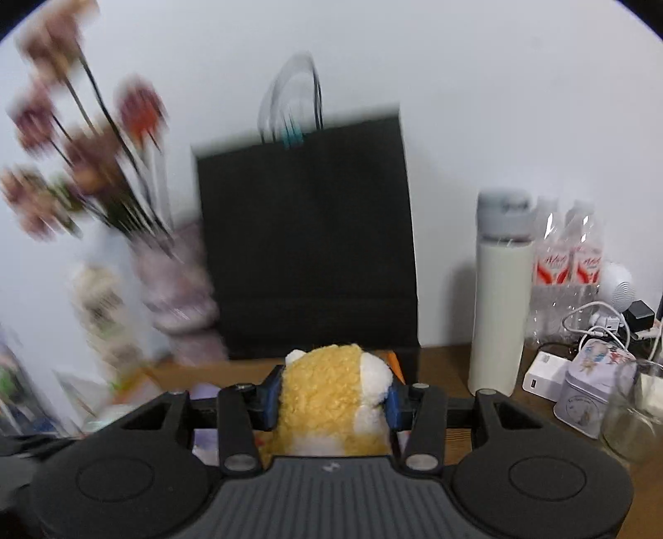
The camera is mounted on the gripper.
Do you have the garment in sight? No
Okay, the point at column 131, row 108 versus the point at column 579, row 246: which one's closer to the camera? The point at column 131, row 108
